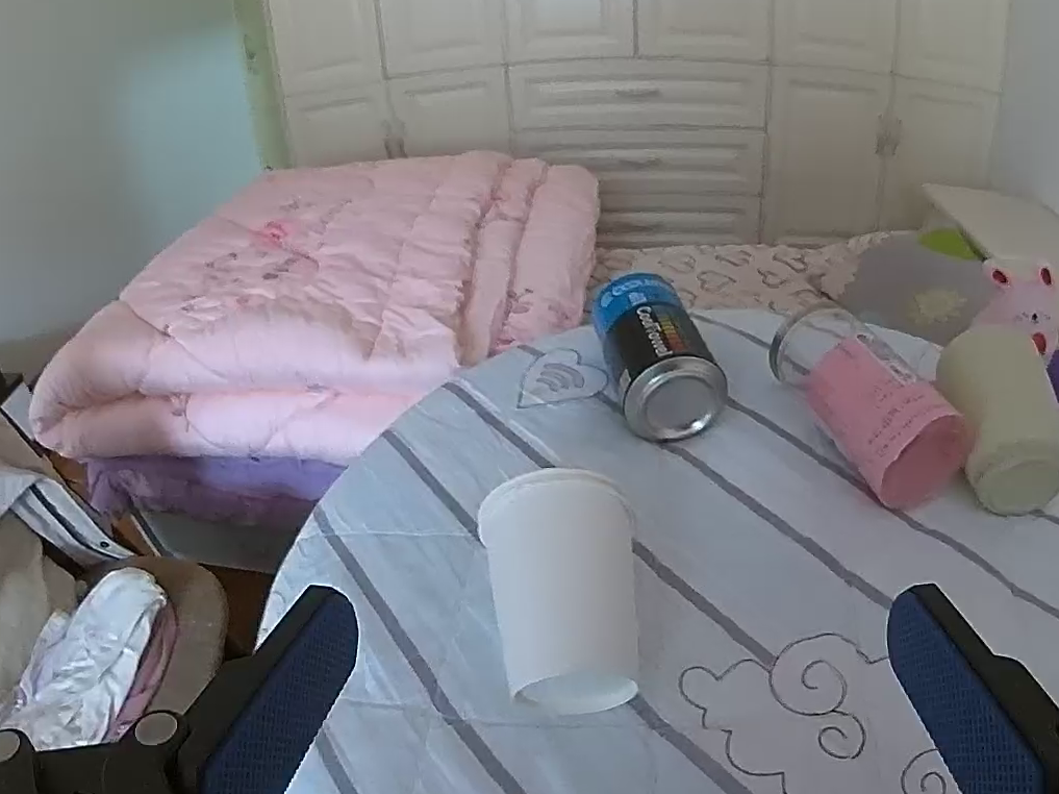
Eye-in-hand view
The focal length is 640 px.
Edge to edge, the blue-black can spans 6 centimetres.
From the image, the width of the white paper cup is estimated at 6 centimetres.
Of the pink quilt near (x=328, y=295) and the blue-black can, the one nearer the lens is the blue-black can.
